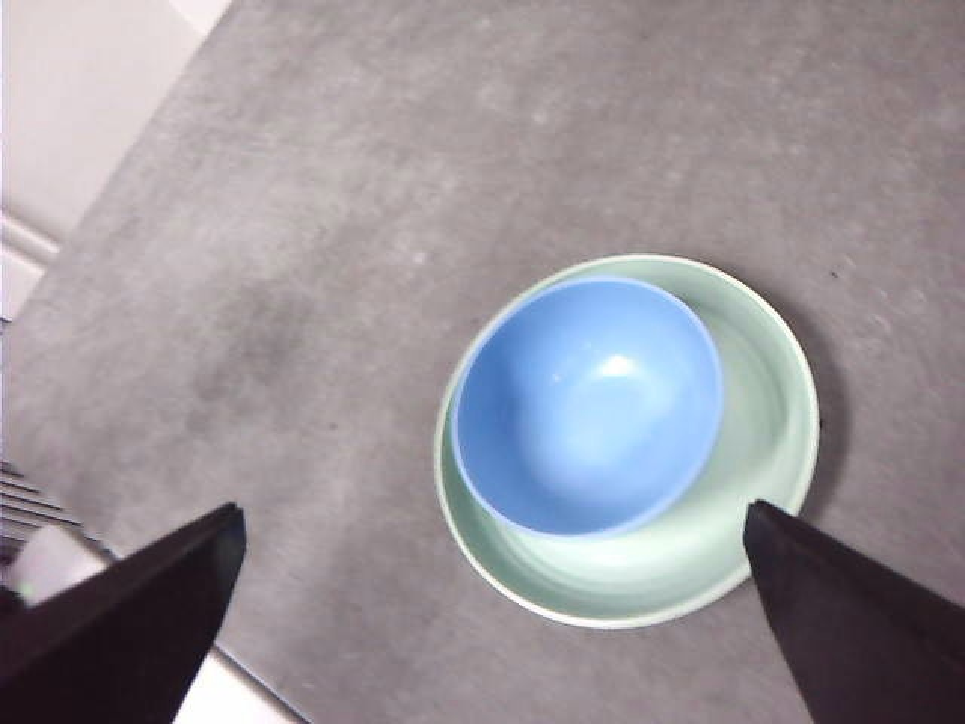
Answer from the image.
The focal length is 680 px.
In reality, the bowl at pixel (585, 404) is 0.135 m wide.
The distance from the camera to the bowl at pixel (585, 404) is 0.383 m.
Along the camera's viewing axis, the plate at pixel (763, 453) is 0.334 m out.
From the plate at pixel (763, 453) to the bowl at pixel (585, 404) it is 0.096 m.
